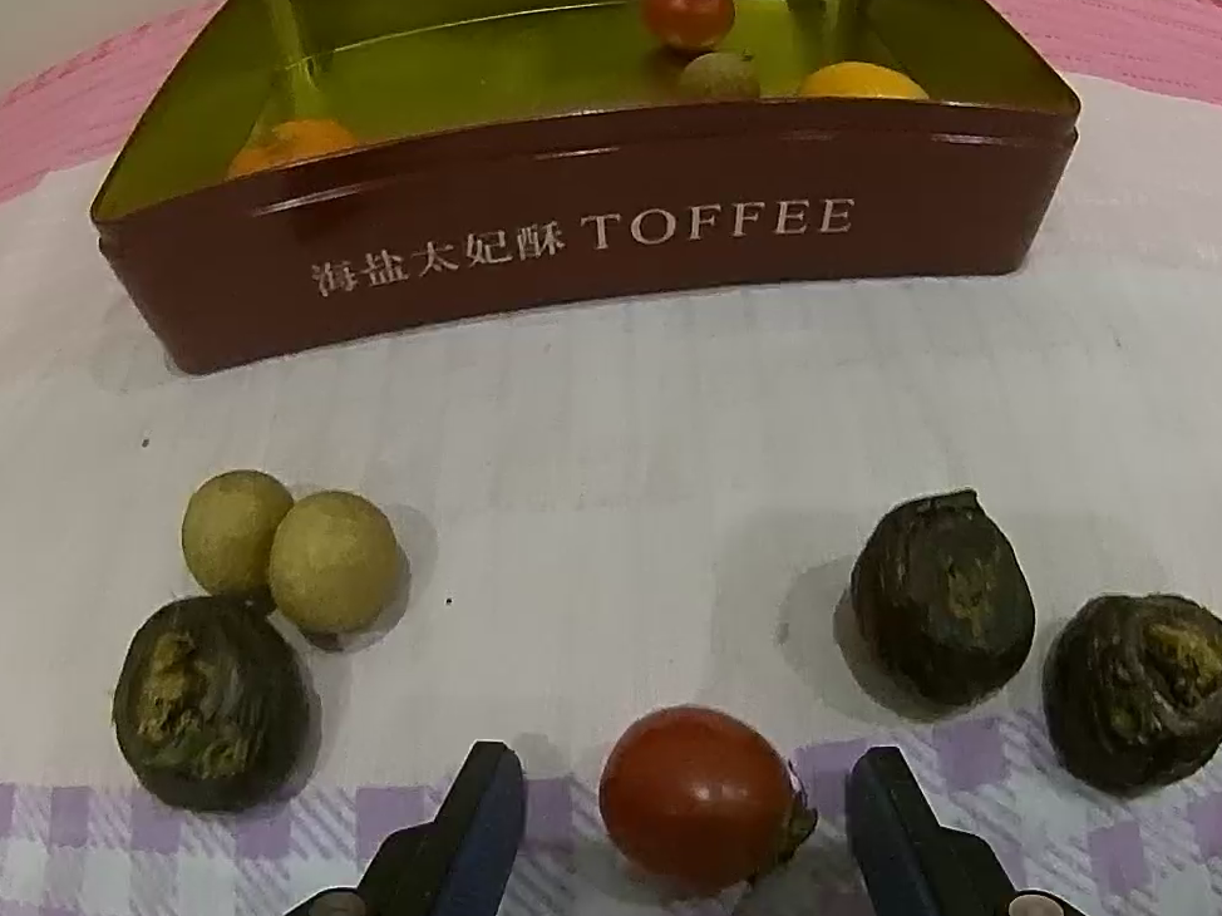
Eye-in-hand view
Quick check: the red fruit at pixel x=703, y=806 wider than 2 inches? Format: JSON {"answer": false}
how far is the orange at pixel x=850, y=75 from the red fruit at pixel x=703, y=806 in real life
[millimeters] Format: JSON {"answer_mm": 178}
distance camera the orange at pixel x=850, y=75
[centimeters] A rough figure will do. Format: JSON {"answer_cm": 17}
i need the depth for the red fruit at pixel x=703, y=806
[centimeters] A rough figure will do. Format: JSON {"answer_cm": 10}
